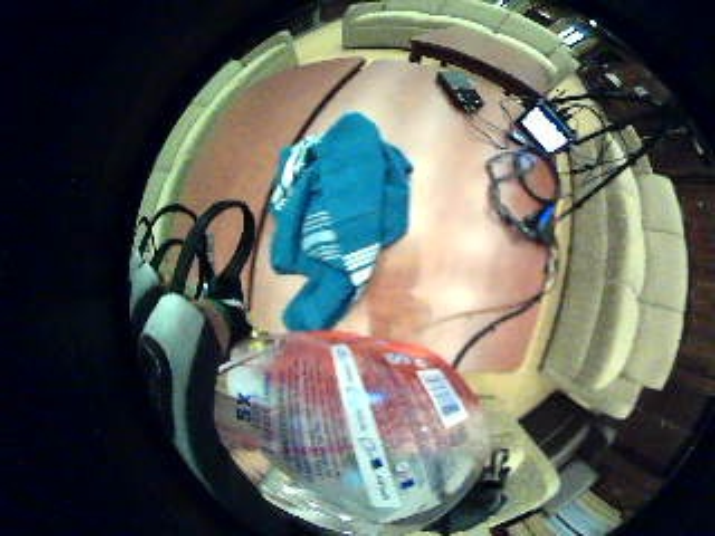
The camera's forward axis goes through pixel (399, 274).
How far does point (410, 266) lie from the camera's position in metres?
0.28

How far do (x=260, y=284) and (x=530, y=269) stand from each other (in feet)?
1.80

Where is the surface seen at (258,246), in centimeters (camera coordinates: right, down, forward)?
(-27.7, -5.3, 26.4)

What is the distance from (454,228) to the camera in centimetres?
27.6

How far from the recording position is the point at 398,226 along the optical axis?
0.26m

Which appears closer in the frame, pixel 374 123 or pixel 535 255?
pixel 374 123

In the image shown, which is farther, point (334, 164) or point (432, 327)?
point (432, 327)

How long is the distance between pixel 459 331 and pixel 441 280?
0.343ft

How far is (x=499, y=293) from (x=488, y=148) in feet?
0.96

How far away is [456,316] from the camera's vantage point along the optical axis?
0.29 m

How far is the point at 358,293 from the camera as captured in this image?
0.25 m

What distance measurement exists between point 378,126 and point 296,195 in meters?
0.20

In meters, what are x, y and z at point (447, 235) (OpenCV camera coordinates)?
(0.081, -0.065, 0.277)

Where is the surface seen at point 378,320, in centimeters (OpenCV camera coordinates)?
(-3.7, 8.0, 28.5)

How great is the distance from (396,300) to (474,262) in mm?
152

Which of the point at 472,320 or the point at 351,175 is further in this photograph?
the point at 472,320

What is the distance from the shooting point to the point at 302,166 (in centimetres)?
21.8

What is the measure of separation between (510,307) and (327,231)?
353 mm

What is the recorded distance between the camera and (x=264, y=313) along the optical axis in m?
0.28

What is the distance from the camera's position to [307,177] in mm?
215

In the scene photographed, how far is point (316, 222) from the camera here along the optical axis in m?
0.22
